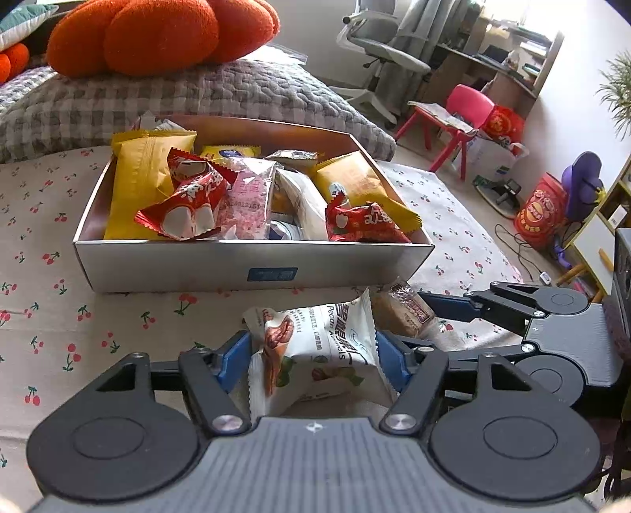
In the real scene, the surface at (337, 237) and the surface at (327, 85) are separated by 88.6 in, point to point.
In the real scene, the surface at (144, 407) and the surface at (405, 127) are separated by 66.3 in, point to point.
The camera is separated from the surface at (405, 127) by 56.3 in.
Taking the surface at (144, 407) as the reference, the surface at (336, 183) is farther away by 7.7 in.
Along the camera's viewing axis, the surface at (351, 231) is 7.6 in out.
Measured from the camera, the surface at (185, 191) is 5.8 in away.
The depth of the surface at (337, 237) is 7.6 in.
